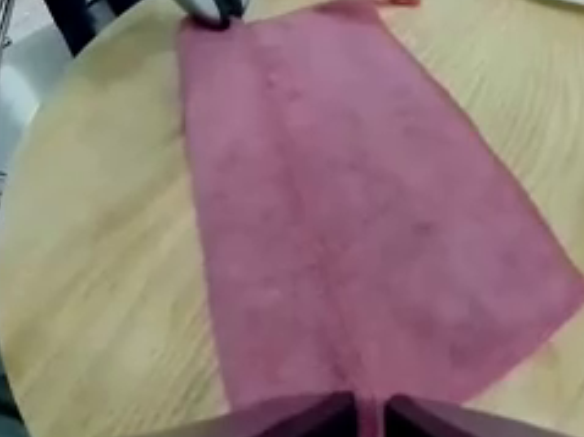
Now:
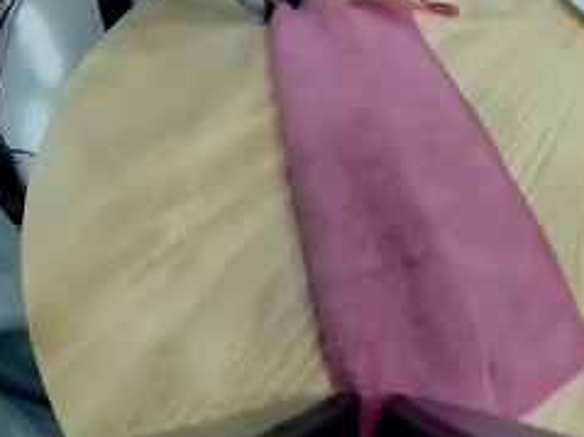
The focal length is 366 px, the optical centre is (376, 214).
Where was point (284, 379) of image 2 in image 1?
[208, 369]
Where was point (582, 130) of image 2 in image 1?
[501, 95]
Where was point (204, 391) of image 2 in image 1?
[144, 387]
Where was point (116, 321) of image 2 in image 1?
[74, 338]
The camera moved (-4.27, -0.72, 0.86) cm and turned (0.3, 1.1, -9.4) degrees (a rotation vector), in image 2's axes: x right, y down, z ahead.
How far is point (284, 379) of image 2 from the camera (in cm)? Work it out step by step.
Match in image 1: (208, 369)
Lens distortion: too large to triangulate
Estimated depth ≈ 11.3 cm
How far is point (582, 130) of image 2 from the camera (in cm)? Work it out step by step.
Match in image 1: (501, 95)
Lens distortion: too large to triangulate
Estimated depth ≈ 20.1 cm
